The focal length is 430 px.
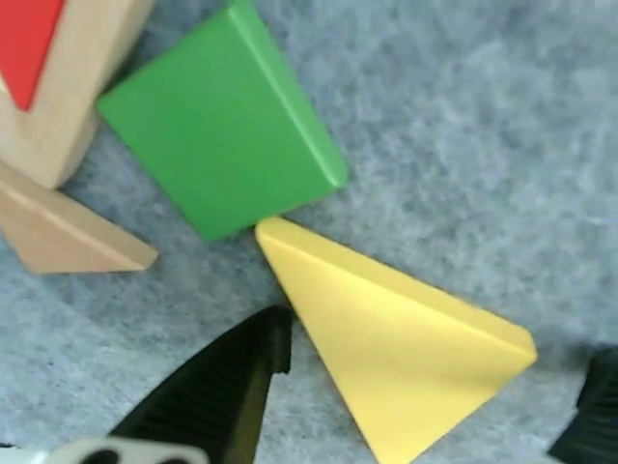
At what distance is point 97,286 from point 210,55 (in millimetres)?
80

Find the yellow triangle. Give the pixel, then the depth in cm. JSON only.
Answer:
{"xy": [401, 333], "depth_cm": 9.9}

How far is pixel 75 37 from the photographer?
0.07 meters

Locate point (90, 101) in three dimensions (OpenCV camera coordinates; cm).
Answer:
(-4.3, -2.4, 8.2)

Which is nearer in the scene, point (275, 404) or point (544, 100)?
point (544, 100)

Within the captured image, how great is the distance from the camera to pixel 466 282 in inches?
3.90

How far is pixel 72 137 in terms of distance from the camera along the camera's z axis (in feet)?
0.28

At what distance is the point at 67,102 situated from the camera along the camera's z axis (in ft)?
0.27

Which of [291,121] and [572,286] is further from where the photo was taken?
[572,286]

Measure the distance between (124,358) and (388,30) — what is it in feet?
0.40

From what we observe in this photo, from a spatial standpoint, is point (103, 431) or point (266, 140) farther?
point (103, 431)

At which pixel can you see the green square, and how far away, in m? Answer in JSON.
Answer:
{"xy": [217, 127], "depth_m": 0.077}

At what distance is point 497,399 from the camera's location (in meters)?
0.12

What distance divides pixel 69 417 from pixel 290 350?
109 mm

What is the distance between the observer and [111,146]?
96mm

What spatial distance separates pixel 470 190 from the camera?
87 mm

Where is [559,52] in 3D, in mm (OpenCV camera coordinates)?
(39, -29, 71)

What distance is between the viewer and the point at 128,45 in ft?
0.26
